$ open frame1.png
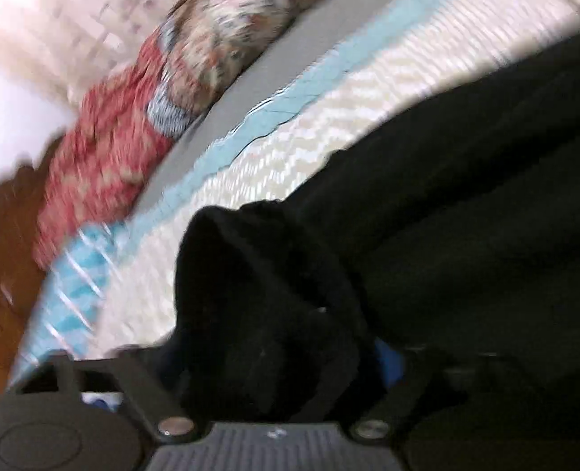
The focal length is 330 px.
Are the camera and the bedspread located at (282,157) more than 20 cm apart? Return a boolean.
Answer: true
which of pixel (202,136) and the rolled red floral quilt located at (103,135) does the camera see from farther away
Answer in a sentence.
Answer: Between the rolled red floral quilt located at (103,135) and pixel (202,136), the one that lies farther from the camera is the rolled red floral quilt located at (103,135).
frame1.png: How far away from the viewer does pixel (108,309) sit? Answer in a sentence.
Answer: The camera's distance to pixel (108,309) comes out to 61.2 cm.
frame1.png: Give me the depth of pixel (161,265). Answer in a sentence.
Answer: Pixel (161,265) sits 44.5 cm from the camera.
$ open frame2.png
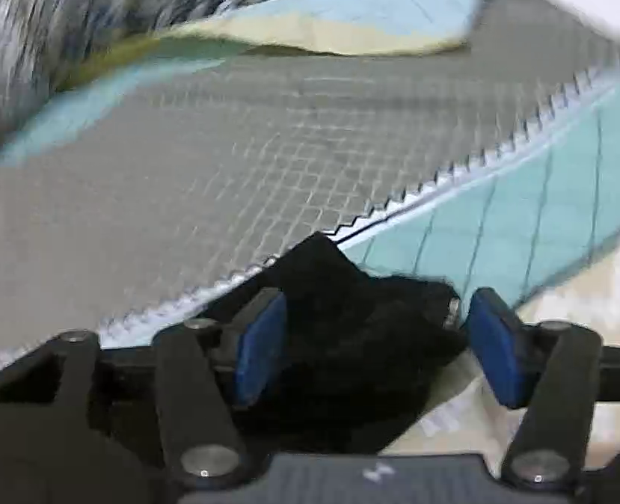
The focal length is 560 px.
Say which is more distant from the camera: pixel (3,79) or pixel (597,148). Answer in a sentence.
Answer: For pixel (3,79) versus pixel (597,148), the deeper object is pixel (3,79).
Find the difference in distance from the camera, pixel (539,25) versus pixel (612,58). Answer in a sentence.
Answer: How much farther pixel (539,25) is than pixel (612,58) from the camera: 4.6 cm.
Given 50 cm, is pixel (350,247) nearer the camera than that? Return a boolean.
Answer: true
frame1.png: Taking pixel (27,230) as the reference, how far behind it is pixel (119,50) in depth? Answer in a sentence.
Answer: The distance from the camera to pixel (119,50) exceeds that to pixel (27,230) by 16.3 cm.
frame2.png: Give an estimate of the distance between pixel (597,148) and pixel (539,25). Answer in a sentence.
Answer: The segment joining pixel (597,148) and pixel (539,25) has a length of 14.3 cm.
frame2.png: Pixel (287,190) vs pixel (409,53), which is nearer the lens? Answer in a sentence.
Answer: Of the two, pixel (287,190) and pixel (409,53), the one nearest the camera is pixel (287,190).
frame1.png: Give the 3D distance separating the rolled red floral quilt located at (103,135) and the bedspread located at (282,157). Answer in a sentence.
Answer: The Euclidean distance from the rolled red floral quilt located at (103,135) to the bedspread located at (282,157) measures 84.4 cm.
